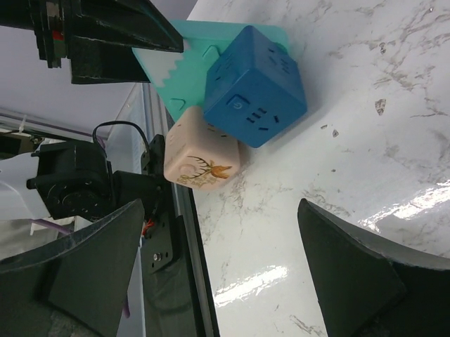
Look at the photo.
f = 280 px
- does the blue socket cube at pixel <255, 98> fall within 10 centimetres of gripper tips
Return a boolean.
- True
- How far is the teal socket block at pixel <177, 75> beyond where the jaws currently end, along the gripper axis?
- 13.6 centimetres
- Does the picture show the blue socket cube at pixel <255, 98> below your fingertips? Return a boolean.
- False
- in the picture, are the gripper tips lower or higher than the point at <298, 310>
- Higher
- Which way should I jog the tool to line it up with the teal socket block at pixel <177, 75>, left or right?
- Left
